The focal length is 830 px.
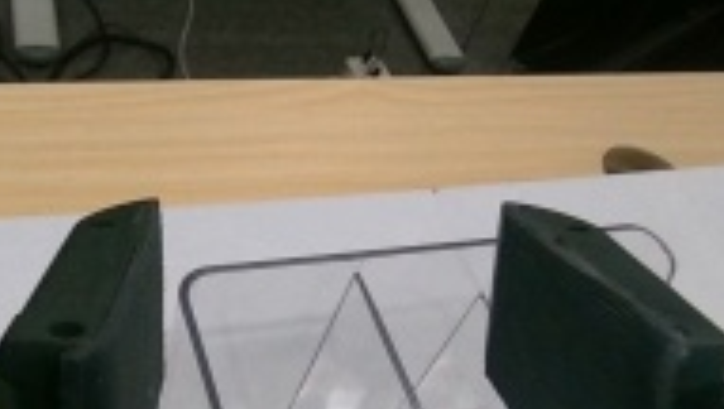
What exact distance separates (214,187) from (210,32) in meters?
1.190

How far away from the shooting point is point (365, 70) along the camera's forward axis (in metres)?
1.535

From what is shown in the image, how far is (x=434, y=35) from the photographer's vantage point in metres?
1.620

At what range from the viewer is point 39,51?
4.315 feet

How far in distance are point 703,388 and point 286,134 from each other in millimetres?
328

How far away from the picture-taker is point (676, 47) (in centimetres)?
144.5

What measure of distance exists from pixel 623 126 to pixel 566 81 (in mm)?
42

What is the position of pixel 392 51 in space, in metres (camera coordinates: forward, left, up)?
(1.610, -0.052, 0.290)

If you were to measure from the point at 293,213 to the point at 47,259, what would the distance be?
99mm

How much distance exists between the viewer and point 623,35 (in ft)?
4.813

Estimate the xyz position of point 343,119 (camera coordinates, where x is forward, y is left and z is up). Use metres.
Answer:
(0.416, 0.011, 0.042)

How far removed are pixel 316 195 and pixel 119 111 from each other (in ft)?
0.324

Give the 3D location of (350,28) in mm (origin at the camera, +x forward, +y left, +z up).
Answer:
(1623, 27, 338)

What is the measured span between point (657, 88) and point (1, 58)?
1.109 meters

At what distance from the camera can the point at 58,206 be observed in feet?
1.071

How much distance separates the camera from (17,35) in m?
1.317

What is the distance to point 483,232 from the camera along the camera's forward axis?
357mm

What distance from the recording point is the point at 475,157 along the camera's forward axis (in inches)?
16.81
